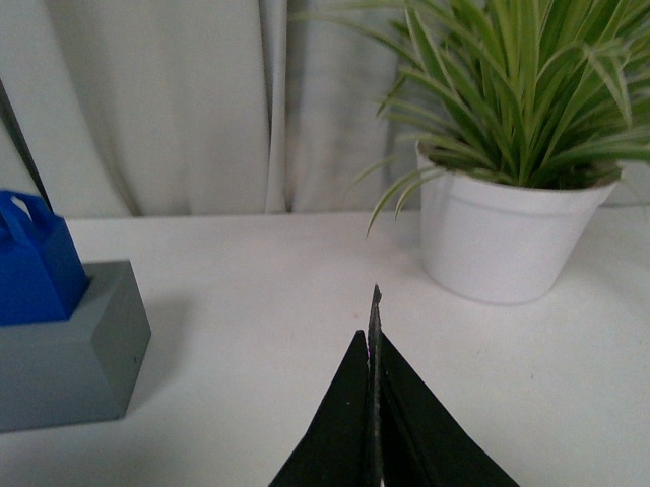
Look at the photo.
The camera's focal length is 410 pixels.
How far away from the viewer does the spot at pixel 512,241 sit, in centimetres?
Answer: 34.8 centimetres.
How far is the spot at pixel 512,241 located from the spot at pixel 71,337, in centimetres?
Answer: 34.1 centimetres.
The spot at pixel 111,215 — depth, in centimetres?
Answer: 55.4 centimetres.
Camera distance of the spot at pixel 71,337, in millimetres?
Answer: 252 millimetres.
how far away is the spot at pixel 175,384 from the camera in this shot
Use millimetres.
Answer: 317 millimetres.
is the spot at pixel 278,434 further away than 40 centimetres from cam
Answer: No.
